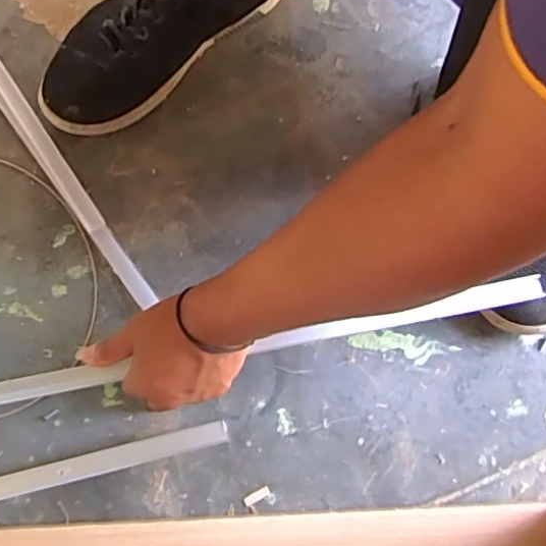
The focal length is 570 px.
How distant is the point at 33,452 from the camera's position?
45.6cm

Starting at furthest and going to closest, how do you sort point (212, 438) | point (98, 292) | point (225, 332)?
point (98, 292) > point (212, 438) > point (225, 332)

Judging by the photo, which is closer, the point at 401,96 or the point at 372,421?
the point at 372,421

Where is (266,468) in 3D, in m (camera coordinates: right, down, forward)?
(-0.006, 0.162, 0.464)

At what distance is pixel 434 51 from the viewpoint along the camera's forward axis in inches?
22.91

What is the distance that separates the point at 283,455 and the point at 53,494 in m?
0.196

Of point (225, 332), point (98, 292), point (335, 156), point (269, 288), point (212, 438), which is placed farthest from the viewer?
point (335, 156)

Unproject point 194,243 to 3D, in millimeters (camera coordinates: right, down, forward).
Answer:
(-72, -26, 514)

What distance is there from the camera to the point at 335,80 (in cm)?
56.9

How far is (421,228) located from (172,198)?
1.121ft

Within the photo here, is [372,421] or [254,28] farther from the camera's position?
[254,28]

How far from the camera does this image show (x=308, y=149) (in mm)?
547

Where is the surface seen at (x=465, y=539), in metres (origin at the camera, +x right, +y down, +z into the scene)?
(0.140, 0.195, 0.418)

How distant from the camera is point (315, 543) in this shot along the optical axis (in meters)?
0.416

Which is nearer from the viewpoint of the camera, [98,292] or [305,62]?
[98,292]

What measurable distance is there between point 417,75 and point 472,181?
0.407 meters

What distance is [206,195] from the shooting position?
526 millimetres

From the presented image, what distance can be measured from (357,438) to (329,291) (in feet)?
0.807

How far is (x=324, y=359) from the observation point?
0.498 meters

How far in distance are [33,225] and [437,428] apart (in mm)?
398

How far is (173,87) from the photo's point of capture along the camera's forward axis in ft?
1.815

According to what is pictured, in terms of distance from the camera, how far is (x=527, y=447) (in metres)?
0.486

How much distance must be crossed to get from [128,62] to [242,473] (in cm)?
36.6
